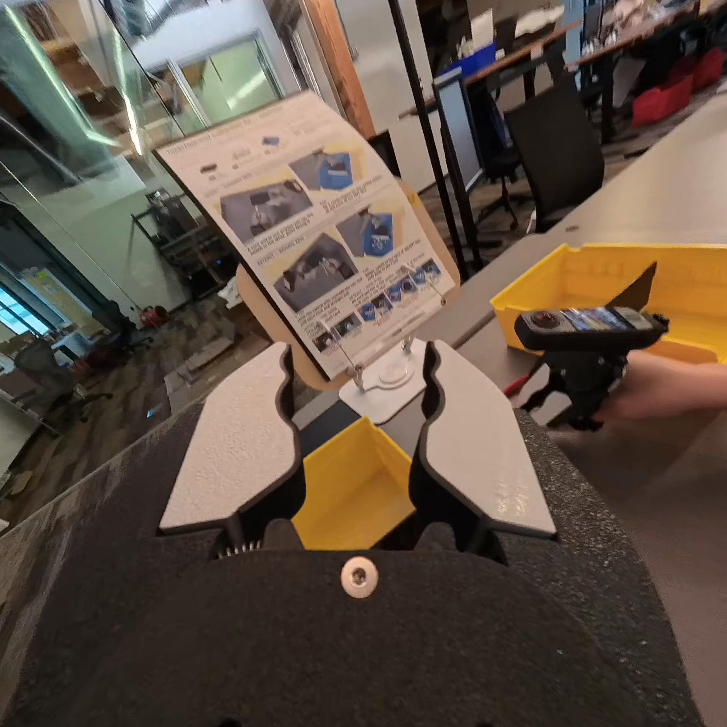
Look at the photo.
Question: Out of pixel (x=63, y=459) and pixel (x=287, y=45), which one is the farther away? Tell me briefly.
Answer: Of pixel (x=63, y=459) and pixel (x=287, y=45), the one with the larger depth is pixel (x=287, y=45).

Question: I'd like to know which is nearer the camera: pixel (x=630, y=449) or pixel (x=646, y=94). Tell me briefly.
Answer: The nearer to the camera, of pixel (x=630, y=449) and pixel (x=646, y=94), is pixel (x=630, y=449).

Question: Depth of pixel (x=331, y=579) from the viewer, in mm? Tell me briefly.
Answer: From the viewpoint of this photo, pixel (x=331, y=579) is 49 millimetres away.

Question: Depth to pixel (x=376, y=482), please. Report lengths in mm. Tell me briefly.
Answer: Pixel (x=376, y=482) is at a depth of 463 millimetres.

